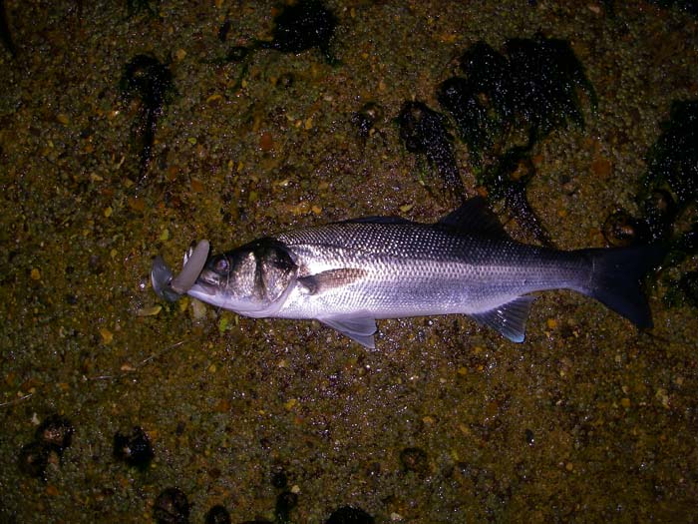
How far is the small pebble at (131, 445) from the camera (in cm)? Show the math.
Endpoints: (137, 426), (137, 469)
Actual span ~ 4.2 cm
Apparent span = 469 - 426 = 43 px
Focal length ~ 770 px
Depth = focal length * actual span / apparent span = 770 * 4.2 / 43 = 75.2 cm
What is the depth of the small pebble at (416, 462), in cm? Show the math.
Endpoints: (399, 460), (428, 460)
Actual span ~ 2.8 cm
Apparent span = 428 - 399 = 29 px
Depth = focal length * actual span / apparent span = 770 * 2.8 / 29 = 74.3 cm
